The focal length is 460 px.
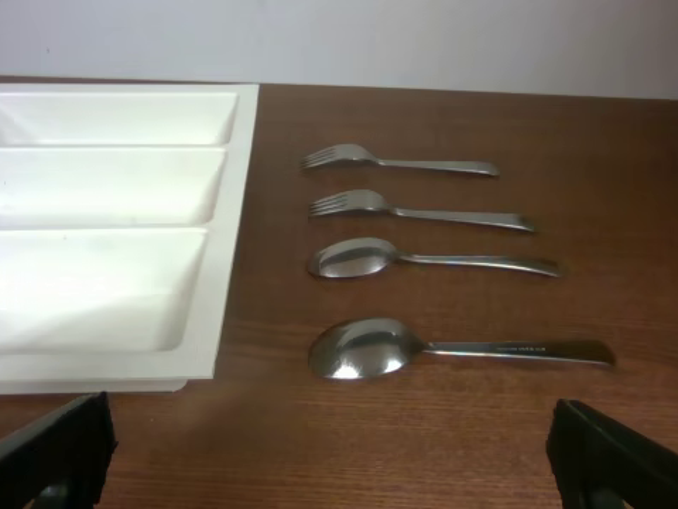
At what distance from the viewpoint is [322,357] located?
27.7 centimetres

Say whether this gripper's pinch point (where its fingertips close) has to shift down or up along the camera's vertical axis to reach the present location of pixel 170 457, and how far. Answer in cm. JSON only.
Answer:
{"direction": "down", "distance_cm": 7.0}

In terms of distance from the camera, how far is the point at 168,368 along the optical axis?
0.21m

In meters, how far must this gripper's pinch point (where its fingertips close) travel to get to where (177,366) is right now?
0.14

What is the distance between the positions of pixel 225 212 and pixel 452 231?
184 millimetres

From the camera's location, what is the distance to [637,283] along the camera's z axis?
338 millimetres

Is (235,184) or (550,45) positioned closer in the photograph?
(235,184)

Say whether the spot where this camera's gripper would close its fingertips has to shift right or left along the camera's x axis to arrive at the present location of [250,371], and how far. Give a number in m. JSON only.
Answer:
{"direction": "left", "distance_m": 0.050}

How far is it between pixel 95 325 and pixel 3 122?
0.901 feet

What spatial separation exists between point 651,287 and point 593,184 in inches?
5.32

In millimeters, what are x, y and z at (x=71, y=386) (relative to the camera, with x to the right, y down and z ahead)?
(-134, 66, 225)

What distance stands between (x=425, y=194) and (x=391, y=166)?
2.07 inches

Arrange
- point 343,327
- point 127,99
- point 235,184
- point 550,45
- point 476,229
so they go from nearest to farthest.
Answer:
1. point 343,327
2. point 235,184
3. point 476,229
4. point 127,99
5. point 550,45

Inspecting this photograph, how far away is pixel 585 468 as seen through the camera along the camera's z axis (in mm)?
83

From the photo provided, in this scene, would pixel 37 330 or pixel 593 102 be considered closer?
pixel 37 330

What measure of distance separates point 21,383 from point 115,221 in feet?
0.63

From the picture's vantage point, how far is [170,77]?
0.58 metres

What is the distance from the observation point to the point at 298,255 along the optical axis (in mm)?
350

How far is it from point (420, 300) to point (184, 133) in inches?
11.47

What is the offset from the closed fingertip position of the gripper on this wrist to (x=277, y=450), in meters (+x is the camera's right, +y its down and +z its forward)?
(-0.029, 0.067, 0.143)

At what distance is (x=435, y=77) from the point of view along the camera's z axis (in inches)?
22.86

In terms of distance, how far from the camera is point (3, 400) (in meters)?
0.25

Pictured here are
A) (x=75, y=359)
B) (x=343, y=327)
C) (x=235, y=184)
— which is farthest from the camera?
(x=235, y=184)

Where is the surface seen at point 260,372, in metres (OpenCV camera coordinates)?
(-0.047, 0.070, 0.272)

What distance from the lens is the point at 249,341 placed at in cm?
28.8

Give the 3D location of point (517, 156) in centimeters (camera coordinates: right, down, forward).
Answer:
(18.3, -10.1, 47.3)

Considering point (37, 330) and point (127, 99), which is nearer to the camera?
point (37, 330)
